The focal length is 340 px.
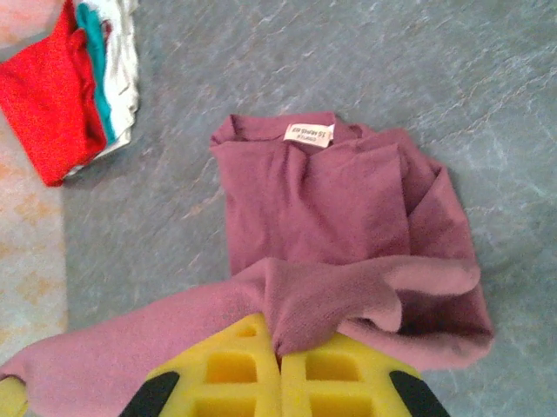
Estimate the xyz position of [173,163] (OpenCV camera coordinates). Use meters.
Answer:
(-0.130, -0.050, 0.407)

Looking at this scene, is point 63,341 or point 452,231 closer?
point 63,341

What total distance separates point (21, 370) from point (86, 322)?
40.0cm

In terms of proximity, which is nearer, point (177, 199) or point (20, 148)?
point (177, 199)

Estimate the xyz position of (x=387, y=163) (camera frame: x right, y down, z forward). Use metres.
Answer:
(0.070, -0.028, 0.226)

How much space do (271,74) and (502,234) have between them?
230 millimetres

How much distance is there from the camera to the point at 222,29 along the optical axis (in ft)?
1.19

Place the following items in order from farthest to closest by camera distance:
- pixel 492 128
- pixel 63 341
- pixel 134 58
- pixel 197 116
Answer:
pixel 134 58
pixel 197 116
pixel 492 128
pixel 63 341

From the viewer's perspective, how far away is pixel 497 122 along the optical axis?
0.668 feet

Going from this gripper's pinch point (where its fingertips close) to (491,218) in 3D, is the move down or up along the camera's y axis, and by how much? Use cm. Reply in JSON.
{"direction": "up", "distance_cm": 2.7}

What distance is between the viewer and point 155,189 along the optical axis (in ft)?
1.41

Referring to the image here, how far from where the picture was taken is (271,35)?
319 mm

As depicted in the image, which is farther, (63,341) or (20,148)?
(20,148)

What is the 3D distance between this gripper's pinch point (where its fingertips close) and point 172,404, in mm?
43

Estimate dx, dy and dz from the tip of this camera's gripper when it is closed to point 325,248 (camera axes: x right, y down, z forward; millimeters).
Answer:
(32, -4, 160)

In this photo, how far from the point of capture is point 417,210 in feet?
0.72

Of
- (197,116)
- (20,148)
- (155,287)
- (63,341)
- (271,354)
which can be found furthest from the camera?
(20,148)

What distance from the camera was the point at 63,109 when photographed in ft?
1.52

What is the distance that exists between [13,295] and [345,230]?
0.63 m

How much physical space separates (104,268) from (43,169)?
205 mm

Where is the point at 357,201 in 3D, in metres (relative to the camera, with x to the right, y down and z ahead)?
(0.053, -0.003, 0.239)

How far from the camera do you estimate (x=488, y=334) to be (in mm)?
195

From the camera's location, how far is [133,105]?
0.46m

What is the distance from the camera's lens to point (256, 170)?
0.30 metres

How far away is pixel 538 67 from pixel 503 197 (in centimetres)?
7.6

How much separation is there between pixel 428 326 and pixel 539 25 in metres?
0.19

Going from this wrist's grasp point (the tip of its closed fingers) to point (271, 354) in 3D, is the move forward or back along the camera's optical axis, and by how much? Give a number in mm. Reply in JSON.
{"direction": "back", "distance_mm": 23}
